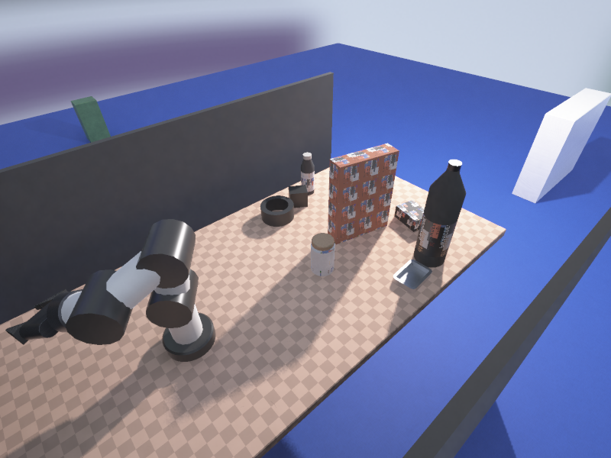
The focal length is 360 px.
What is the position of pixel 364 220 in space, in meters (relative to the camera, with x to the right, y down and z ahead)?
(0.181, -0.025, 1.090)

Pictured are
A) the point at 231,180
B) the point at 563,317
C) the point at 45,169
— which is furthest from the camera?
the point at 563,317

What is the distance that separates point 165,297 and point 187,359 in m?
0.194

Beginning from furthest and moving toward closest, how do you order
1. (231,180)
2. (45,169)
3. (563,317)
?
(563,317), (231,180), (45,169)

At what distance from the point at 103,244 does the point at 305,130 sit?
0.858 metres

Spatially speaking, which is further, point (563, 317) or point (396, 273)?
point (563, 317)

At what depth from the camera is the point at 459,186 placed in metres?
0.859

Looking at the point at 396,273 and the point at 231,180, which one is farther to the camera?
the point at 231,180

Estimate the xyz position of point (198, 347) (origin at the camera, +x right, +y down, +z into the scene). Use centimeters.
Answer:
(-23.7, 26.4, 79.1)

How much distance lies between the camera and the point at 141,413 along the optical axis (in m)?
0.718

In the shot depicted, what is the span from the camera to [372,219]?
110.3cm

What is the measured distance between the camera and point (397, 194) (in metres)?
1.295

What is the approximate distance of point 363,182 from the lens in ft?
3.258

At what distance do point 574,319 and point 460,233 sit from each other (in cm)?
123.0

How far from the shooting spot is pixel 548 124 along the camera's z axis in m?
2.318

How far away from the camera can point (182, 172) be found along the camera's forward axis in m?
1.189

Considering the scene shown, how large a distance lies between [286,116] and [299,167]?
0.823 feet

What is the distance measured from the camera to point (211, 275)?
39.59 inches

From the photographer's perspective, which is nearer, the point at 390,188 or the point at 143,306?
the point at 143,306

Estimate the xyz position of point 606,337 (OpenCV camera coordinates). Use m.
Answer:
(1.482, 0.531, 1.751)

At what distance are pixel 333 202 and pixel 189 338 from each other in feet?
1.701

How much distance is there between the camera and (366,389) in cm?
157.4

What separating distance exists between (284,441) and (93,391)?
911 millimetres
